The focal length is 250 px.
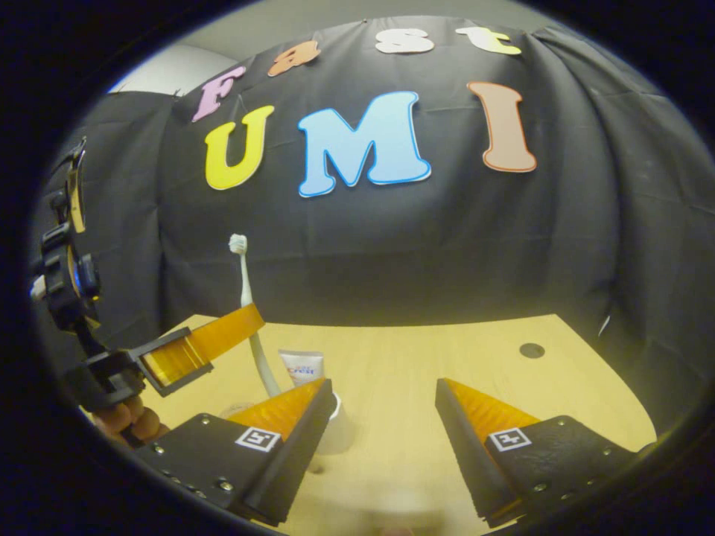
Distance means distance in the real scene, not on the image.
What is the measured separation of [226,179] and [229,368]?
24.65 inches

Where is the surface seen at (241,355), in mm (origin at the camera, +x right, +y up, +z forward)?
(-265, -216, 455)

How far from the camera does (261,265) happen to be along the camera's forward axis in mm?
677

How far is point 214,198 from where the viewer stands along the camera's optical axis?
66.6cm

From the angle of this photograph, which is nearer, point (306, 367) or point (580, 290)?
point (306, 367)

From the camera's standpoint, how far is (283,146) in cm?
57.6

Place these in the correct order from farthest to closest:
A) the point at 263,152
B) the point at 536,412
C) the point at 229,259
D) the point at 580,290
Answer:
the point at 229,259, the point at 263,152, the point at 580,290, the point at 536,412

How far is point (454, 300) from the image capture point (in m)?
0.55

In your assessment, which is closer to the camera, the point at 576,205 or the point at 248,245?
the point at 576,205

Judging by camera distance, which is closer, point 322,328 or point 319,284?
point 322,328

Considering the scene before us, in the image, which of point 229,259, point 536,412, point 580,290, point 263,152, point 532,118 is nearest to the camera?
point 536,412

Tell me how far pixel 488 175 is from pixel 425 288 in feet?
1.15

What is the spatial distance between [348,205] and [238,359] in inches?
18.86

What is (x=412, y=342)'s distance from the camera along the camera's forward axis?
1.472ft

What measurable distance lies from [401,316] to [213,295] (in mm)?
678

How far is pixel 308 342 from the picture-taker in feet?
1.64

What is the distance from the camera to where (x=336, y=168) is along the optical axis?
556 millimetres

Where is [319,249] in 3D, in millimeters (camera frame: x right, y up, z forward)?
(-101, 56, 615)

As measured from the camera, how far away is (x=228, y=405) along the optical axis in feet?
0.97

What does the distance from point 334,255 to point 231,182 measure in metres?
0.44

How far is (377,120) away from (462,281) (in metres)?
0.51

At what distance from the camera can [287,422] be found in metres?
0.08

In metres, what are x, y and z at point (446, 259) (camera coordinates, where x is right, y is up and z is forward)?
(0.208, 0.024, 0.532)
